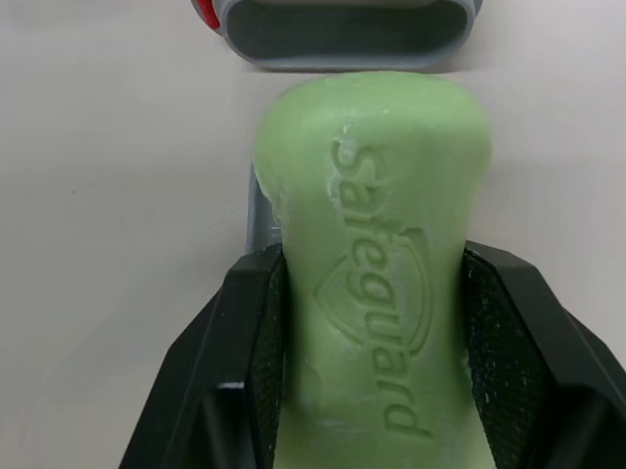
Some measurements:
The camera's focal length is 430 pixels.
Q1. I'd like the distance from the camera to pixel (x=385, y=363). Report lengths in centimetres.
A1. approximately 7.9 cm

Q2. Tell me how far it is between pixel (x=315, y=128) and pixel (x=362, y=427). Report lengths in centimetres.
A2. approximately 5.6 cm

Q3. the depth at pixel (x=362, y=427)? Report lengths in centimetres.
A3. approximately 8.0 cm

